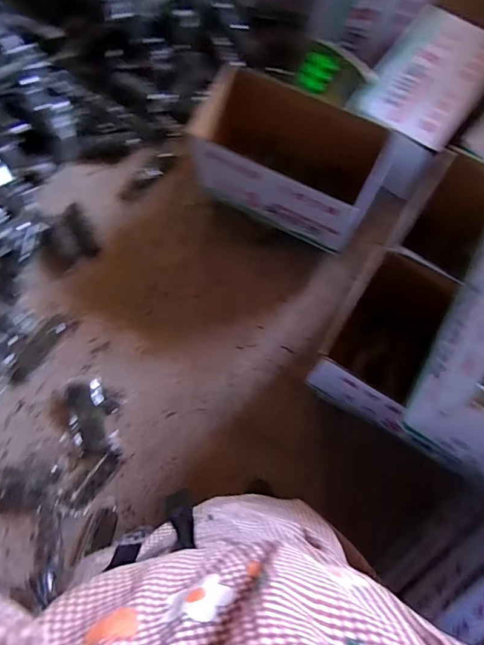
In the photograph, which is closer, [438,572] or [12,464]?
[438,572]

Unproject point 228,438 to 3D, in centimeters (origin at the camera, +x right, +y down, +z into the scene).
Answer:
(-4.2, 36.7, 137.2)

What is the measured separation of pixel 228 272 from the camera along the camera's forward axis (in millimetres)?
1514

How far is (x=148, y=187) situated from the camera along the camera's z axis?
1.601m

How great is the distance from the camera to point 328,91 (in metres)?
1.307

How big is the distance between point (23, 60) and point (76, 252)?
69.0cm

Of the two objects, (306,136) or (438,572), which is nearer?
(438,572)

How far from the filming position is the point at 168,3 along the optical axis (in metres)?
1.528

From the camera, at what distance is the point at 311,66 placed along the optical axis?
1295 mm

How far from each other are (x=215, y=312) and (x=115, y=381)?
1.318ft

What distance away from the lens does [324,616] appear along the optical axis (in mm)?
251

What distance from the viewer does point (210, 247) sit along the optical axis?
60.85 inches

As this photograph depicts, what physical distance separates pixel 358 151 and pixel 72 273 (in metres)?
1.044

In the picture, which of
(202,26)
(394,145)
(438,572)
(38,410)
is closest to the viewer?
(438,572)

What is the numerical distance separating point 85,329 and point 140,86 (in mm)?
927

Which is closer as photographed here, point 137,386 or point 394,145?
point 394,145

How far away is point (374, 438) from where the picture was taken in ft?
4.381

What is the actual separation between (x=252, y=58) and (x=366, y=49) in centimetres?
60.9

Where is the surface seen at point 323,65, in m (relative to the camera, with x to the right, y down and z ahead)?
(0.240, -0.756, 1.278)

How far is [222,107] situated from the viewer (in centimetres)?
139.0

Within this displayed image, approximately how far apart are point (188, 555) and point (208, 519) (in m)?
0.135

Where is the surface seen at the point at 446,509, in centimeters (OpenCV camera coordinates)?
(56.8, 52.1, 120.0)

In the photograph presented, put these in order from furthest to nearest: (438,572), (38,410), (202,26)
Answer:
(202,26) > (38,410) > (438,572)
